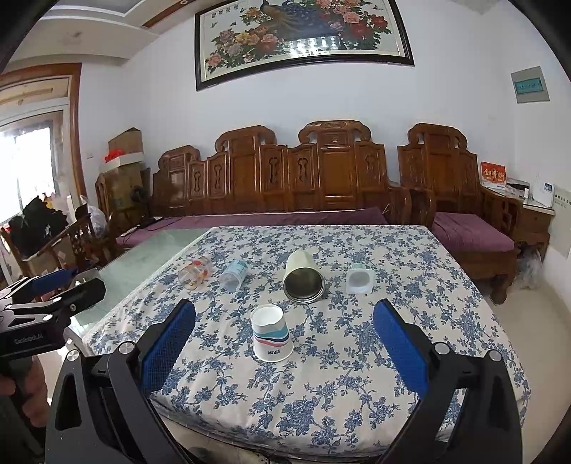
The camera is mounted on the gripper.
From the camera's point of view, is point (414,249) more than 0.4 metres away? True or false?
true
Compute the depth of point (412,178) in camera coordinates.
Approximately 1.33 metres.
am i right that point (110,209) is further from camera than point (347,359)
True or false?
true
Need depth of point (335,317) from the camera.
Looks like 0.43 metres.
Point (367,220): less than 0.7 metres from camera? True or false?
false
Depth estimate for point (342,119), please.
It's 1.39 metres away.
